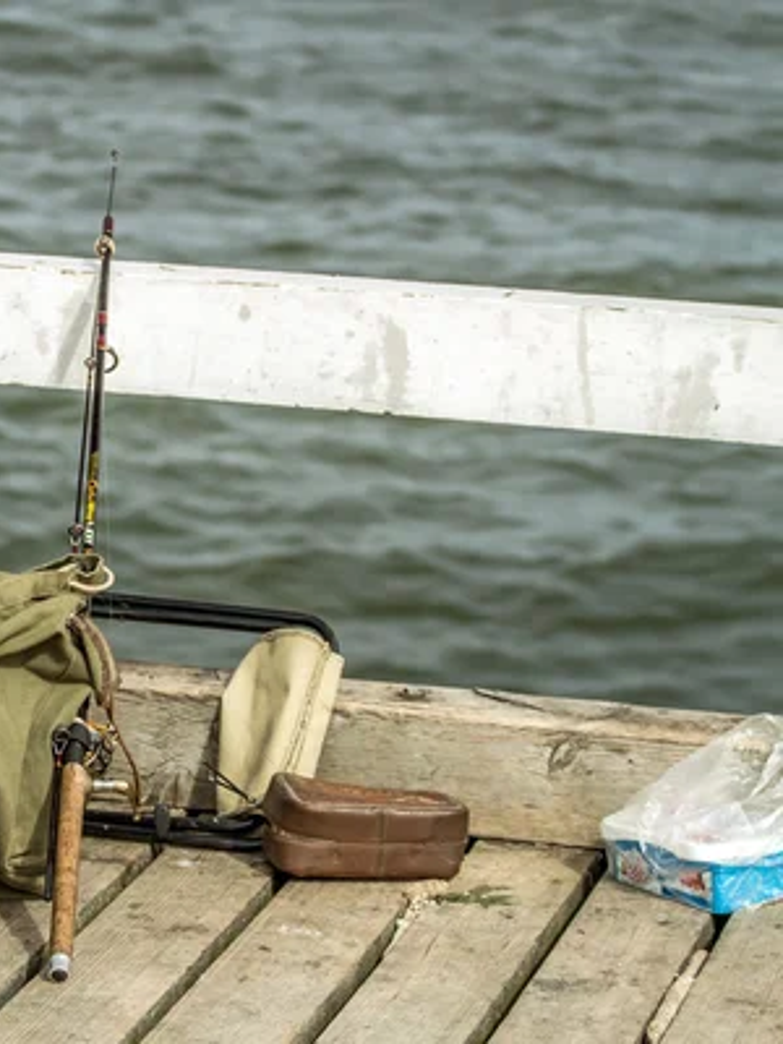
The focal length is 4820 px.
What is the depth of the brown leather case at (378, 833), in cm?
565.5
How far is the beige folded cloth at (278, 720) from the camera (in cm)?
593.7
